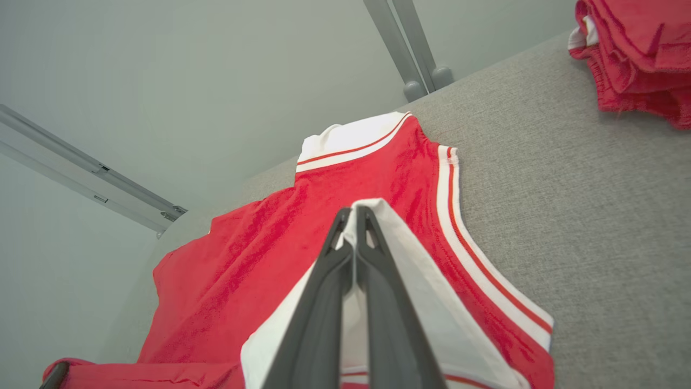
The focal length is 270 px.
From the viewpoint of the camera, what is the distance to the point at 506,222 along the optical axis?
0.176 m

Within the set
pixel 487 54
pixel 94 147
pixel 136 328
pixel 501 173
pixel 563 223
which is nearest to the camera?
pixel 563 223

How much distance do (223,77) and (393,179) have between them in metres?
0.552

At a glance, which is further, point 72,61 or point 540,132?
point 72,61

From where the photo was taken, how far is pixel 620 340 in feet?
0.388

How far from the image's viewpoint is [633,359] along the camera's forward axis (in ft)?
0.368

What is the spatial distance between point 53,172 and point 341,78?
0.847 meters

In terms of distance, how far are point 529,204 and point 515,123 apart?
0.083 metres

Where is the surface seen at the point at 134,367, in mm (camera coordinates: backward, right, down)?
(-226, -189, 155)

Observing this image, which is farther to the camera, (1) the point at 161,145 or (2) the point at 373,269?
(1) the point at 161,145

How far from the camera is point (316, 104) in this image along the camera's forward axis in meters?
0.643

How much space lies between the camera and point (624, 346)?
11.6 cm

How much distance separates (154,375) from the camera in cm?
21.6

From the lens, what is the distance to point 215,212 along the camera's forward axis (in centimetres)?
45.1

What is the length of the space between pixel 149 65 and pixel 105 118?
0.858 feet

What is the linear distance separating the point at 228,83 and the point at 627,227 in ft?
2.279

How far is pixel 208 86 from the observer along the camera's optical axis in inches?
24.54

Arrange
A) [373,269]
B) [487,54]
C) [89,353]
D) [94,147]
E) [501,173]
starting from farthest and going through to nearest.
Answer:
[94,147] > [89,353] > [487,54] > [501,173] > [373,269]

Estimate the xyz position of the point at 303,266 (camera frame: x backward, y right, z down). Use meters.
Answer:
(-0.249, -0.040, 0.069)

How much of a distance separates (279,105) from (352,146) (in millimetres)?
425

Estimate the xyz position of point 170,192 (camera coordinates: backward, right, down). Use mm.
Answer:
(-945, -633, -1)

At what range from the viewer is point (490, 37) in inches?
19.83

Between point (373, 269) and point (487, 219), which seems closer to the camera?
point (373, 269)
